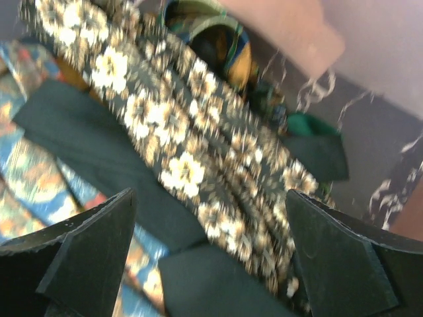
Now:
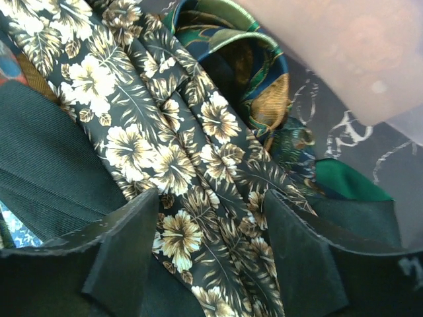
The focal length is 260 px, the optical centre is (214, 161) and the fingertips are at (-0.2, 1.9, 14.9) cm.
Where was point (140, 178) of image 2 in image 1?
[146, 134]
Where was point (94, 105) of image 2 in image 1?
[115, 85]
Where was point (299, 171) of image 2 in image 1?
[274, 124]
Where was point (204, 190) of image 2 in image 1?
[197, 135]
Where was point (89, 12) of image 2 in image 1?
[105, 21]
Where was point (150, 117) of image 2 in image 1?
[152, 85]
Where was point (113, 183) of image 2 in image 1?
[128, 142]
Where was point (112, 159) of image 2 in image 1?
[128, 123]
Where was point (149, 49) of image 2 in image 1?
[149, 38]
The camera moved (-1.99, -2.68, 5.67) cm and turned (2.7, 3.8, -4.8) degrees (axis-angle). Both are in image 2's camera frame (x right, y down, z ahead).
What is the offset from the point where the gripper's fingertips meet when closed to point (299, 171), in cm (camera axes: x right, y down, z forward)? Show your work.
Same point in image 1: (274, 124)
Lens distortion: small
With the camera's turn undone = (274, 124) rotated by (-2.7, -3.8, 4.8) degrees = (258, 141)
Disparity in x = 258 - 299 = -41 px
Pixels from centre = 258 - 214 = 44 px
Depth = (focal length × move right - pixels from centre × move ahead) / disparity = (260 × (-1.99) - 44 × 5.67) / (-41) = (-517.4 - 249.48) / (-41) = -766.88 / (-41) = 18.7 cm
Right of the camera = (x - centre x) × depth / focal length = (299 - 214) × 18.7 / 260 = 6.1 cm
Down from the camera = (y - centre y) × depth / focal length = (171 - 161) × 18.7 / 260 = 0.7 cm
Offset = (right, down, depth) - fingertips = (6.1, 0.7, 18.7) - (-0.2, 1.9, 14.9) = (6.3, -1.2, 3.8) cm
Between the fingers? no
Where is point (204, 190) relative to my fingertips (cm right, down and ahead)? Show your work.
Same point in image 1: (197, 135)
Lens distortion: small
With the camera's turn undone = (197, 135) rotated by (-2.7, -3.8, 4.8) degrees = (181, 145)
Disparity in y = 145 - 190 = -45 px
Pixels from centre = 145 - 161 = -16 px
Depth = (focal length × move down - pixels from centre × move ahead) / disparity = (260 × (-2.68) - (-16) × 5.67) / (-45) = (-696.8 - (-90.72)) / (-45) = -606.08 / (-45) = 13.5 cm
Right of the camera = (x - centre x) × depth / focal length = (204 - 214) × 13.5 / 260 = -0.5 cm
Down from the camera = (y - centre y) × depth / focal length = (190 - 161) × 13.5 / 260 = 1.5 cm
Offset = (right, down, depth) - fingertips = (-0.5, 1.5, 13.5) - (-0.2, 1.9, 14.9) = (-0.3, -0.4, -1.4) cm
Between the fingers? maybe
